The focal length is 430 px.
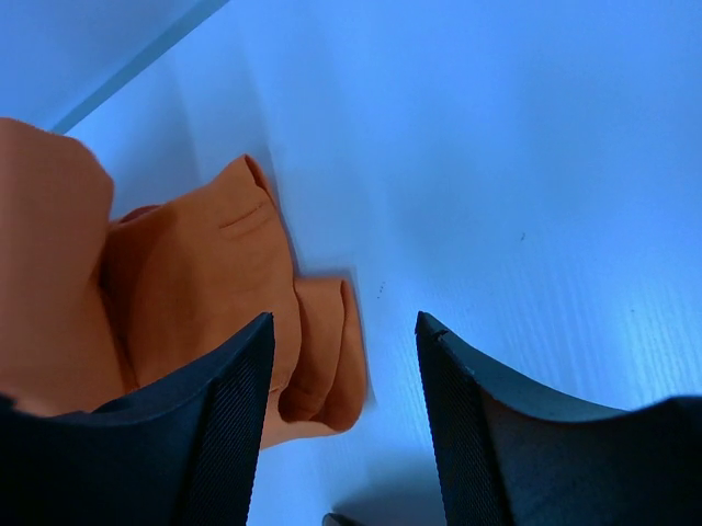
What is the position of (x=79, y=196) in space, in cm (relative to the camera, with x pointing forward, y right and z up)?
(31.1, -19.7, 4.9)

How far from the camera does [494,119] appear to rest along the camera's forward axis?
27.4cm

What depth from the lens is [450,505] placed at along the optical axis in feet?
0.34

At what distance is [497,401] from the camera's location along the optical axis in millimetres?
75

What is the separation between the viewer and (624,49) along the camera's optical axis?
237 millimetres

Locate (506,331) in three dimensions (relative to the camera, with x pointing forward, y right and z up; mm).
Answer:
(278, 102, -44)

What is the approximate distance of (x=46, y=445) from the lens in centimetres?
4.3

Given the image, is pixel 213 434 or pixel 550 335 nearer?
pixel 213 434

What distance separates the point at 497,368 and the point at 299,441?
0.31 meters

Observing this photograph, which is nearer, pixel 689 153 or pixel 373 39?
pixel 689 153

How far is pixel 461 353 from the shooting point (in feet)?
0.34

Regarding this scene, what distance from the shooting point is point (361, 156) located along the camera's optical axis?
324mm

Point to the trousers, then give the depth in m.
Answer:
(188, 285), 0.383 m

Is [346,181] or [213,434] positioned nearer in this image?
[213,434]

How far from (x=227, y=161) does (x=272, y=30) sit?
0.389 feet

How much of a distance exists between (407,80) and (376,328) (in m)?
0.18

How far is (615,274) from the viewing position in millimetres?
245

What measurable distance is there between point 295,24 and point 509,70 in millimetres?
181
